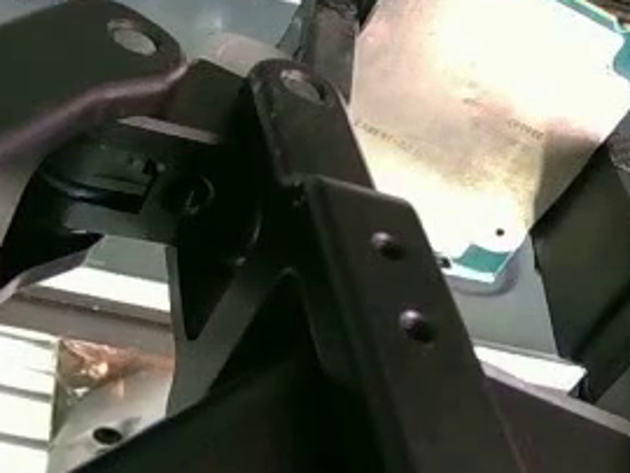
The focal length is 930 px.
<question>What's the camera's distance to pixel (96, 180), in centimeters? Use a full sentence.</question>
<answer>Pixel (96, 180) has a depth from the camera of 11.1 cm.</answer>
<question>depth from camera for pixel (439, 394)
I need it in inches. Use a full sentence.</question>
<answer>Pixel (439, 394) lies at roughly 3.0 in from the camera.</answer>
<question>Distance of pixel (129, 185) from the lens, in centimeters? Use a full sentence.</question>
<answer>The z-distance from the camera to pixel (129, 185) is 11.3 cm.</answer>
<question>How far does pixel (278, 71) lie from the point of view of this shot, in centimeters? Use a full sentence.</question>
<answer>The estimated depth of pixel (278, 71) from the camera is 12.0 cm.</answer>
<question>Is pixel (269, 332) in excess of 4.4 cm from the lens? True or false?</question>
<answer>true</answer>
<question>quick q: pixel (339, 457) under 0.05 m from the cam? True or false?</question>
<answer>false</answer>
